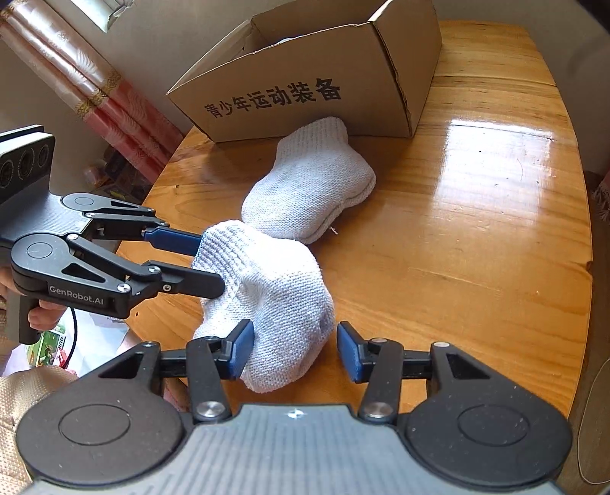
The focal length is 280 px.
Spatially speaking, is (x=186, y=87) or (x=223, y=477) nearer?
(x=223, y=477)

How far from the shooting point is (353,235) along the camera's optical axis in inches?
7.82

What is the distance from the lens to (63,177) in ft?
3.513

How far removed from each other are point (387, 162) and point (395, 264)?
0.091 m

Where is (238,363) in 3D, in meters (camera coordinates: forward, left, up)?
(0.107, 0.023, -0.040)

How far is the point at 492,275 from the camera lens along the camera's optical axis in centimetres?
13.9

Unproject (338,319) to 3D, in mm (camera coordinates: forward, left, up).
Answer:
(178, -26, -36)

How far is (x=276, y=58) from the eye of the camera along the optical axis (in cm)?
19.2

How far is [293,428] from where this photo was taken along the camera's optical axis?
0.161 feet

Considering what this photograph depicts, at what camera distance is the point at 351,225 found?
0.203 m

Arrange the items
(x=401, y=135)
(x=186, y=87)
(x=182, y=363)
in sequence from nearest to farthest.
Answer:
(x=182, y=363) → (x=401, y=135) → (x=186, y=87)

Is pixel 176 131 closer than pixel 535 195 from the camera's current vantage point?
No

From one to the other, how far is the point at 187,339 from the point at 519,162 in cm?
31.3

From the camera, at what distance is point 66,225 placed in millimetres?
143

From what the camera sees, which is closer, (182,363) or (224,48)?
(182,363)

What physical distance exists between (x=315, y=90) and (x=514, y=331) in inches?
9.22

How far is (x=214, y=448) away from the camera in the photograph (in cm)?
4.2

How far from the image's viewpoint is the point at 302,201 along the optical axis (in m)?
0.189

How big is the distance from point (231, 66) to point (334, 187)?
0.538ft

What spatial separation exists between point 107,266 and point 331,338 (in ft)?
0.472

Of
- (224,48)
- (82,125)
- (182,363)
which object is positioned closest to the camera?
(182,363)

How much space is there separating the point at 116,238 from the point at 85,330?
66.1 centimetres

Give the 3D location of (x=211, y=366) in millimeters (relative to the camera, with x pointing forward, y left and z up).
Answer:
(78, 26, -31)
